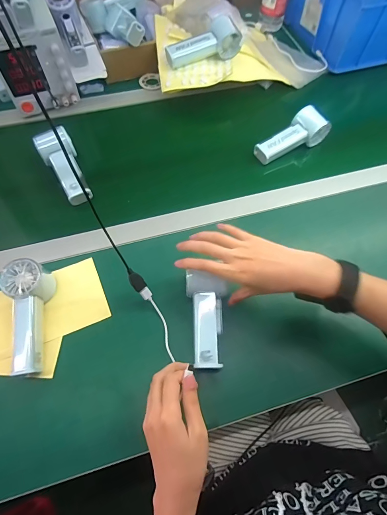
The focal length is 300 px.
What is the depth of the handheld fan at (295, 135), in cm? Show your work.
Edge pixels: (261, 164), (323, 116)
True span ≈ 15.2 cm
Span in the image = √((323 − 261)² + (164 − 116)²) = 78 px
Distance = focal length × true span / span in the image = 300 × 15.2 / 78 = 58.5 cm
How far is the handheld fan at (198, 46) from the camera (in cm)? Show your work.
Edge pixels: (172, 68), (238, 29)
True span ≈ 15.9 cm
Span in the image = √((238 − 172)² + (68 − 29)²) = 77 px
Distance = focal length × true span / span in the image = 300 × 15.9 / 77 = 61.9 cm
